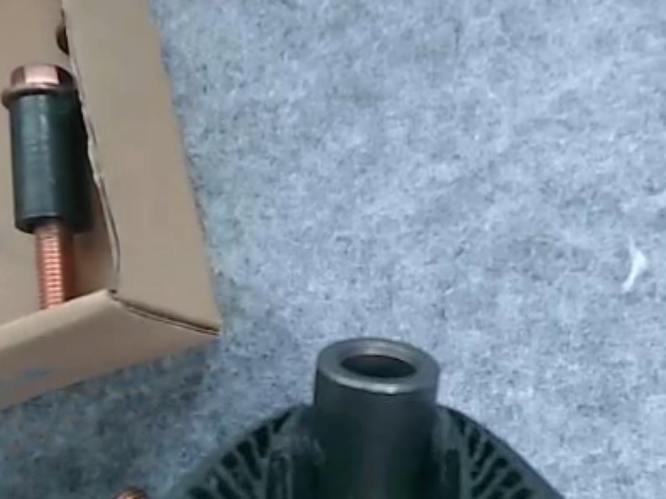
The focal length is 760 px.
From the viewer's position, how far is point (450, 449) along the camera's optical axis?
112 millimetres

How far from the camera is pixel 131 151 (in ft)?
0.596

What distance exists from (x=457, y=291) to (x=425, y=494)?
0.256 feet

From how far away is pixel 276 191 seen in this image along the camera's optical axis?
0.207m

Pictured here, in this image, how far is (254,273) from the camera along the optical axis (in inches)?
8.04

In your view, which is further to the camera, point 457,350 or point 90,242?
point 90,242

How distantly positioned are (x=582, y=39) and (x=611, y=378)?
0.086 m

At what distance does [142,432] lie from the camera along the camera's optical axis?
0.204 metres

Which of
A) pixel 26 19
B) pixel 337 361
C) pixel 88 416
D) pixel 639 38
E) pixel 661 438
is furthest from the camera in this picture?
pixel 26 19

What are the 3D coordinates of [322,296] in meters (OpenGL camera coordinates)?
(-0.003, -0.012, -0.198)

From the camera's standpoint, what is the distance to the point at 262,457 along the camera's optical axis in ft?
0.363

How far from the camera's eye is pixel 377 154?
201 mm

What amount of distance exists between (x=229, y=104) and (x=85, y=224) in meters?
0.050

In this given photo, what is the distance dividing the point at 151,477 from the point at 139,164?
80mm

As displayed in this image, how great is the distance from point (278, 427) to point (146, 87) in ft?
0.383

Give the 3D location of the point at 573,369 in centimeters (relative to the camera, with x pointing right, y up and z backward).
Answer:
(5.7, -2.8, -17.5)

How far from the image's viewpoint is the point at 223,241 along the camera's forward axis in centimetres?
20.9

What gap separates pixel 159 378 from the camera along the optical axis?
20.6 centimetres

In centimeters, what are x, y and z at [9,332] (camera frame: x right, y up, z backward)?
(-6.5, -1.7, -16.1)

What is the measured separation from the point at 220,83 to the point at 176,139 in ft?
0.067

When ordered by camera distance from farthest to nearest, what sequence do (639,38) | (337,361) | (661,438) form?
(639,38), (661,438), (337,361)

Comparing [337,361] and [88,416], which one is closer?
[337,361]
